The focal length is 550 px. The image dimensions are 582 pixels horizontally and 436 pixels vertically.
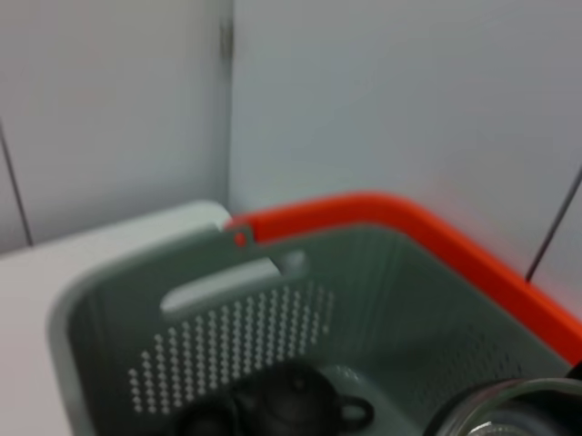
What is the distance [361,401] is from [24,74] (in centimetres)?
43.7

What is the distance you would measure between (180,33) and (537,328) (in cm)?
46.0

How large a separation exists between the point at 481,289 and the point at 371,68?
200mm

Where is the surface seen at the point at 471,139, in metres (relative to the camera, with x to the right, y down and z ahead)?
(0.117, -0.055, 0.371)

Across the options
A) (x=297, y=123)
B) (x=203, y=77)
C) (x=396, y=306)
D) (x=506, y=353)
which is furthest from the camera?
(x=203, y=77)

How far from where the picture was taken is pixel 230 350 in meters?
0.436

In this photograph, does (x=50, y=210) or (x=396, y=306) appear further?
(x=50, y=210)

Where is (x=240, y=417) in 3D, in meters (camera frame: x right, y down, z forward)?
(-0.044, 0.156, 0.439)

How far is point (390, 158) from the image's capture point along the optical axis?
1.471ft

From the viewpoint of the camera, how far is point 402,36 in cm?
41.7

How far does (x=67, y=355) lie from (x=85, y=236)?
0.392m

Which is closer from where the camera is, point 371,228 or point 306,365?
point 371,228

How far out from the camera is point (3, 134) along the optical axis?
56.0 cm

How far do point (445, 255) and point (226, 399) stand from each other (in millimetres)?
216

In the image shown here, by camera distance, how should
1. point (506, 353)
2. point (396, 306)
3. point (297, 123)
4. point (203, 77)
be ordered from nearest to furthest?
point (506, 353), point (396, 306), point (297, 123), point (203, 77)

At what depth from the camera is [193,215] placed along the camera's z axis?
0.690 m

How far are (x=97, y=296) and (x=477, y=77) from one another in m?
0.272

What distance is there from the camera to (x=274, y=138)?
23.36 inches

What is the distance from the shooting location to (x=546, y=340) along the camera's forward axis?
339 millimetres

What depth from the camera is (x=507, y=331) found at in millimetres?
360

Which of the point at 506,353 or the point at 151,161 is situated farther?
the point at 151,161

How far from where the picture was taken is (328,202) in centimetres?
39.8

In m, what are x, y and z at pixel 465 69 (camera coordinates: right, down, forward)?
(0.112, -0.101, 0.368)
